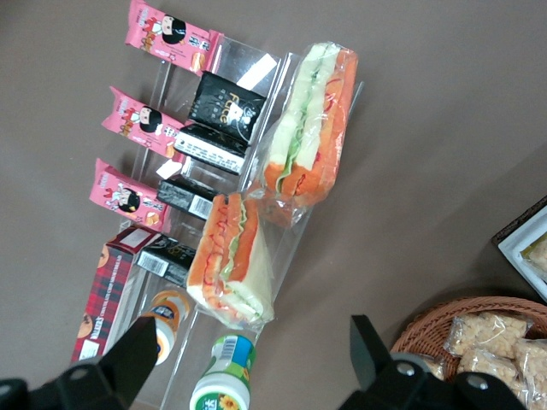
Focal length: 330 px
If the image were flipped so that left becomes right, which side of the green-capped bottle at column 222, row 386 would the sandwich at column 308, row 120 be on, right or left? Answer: left
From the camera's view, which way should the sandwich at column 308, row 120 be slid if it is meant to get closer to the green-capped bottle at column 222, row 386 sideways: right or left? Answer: left
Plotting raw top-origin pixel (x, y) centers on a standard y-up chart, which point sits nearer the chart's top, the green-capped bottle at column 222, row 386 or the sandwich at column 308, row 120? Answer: the green-capped bottle
